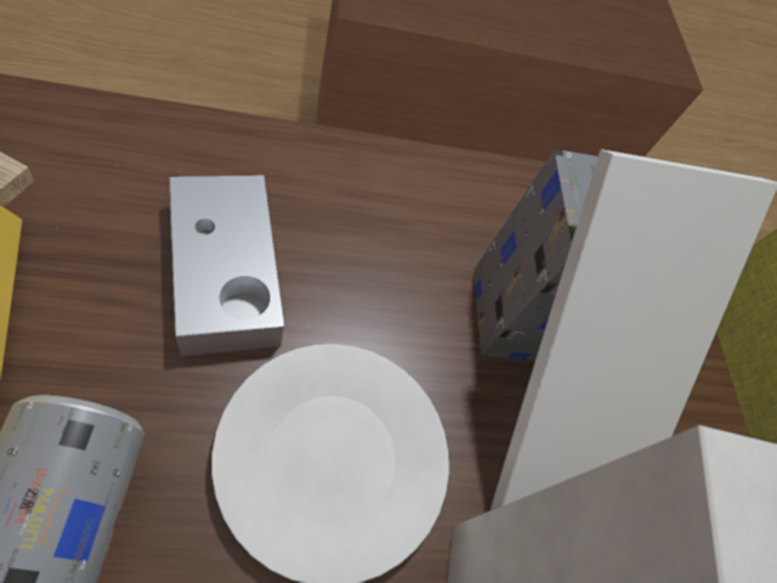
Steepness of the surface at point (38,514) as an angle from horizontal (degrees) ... 13
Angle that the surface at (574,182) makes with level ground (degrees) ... 0
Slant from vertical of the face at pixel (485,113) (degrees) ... 0
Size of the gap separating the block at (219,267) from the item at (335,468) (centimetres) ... 1.2
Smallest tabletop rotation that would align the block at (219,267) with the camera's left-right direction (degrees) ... 78
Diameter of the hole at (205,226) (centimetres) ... 1.3
